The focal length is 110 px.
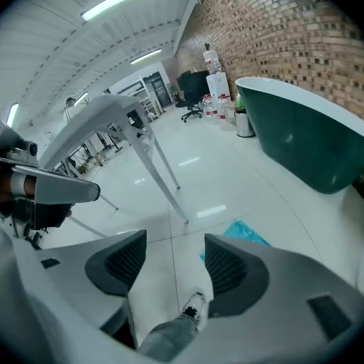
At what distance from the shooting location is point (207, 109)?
1.583 m

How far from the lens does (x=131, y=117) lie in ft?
6.448

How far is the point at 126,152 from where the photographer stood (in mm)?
2299

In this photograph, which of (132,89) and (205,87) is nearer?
(205,87)

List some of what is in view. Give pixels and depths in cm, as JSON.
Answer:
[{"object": "bag", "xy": [247, 232], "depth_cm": 50.9}]

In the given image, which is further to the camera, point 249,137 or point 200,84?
point 200,84

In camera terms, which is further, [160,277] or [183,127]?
[183,127]

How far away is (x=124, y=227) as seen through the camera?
30.86 inches

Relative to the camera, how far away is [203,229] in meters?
0.611

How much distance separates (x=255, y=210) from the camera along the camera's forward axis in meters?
0.578

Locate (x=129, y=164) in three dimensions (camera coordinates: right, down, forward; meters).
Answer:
(-0.877, -0.298, 1.679)

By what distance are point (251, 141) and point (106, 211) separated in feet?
5.886

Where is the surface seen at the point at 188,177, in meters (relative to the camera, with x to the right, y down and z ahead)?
(0.063, -0.043, 0.977)

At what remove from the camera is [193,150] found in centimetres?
128.8

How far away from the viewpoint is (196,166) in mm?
1056

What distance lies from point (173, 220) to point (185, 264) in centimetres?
29.2

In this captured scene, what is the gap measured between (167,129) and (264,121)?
2.082 metres

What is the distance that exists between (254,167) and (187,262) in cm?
84.8
